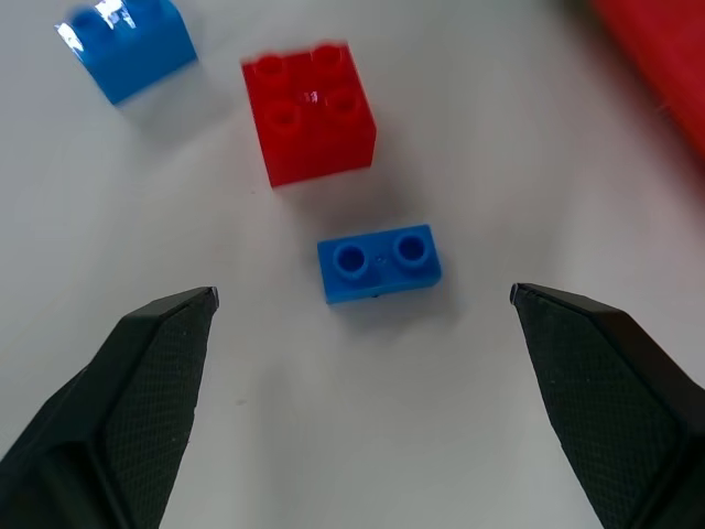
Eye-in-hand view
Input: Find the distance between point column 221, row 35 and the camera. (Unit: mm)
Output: approx. 171 millimetres
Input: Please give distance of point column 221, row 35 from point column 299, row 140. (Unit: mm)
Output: approx. 78 millimetres
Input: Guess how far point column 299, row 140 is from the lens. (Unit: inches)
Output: approx. 5.0 inches
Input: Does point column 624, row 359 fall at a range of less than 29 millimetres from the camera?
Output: no
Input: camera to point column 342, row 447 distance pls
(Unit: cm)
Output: approx. 12.0 centimetres
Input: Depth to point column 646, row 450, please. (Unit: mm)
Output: approx. 61 millimetres
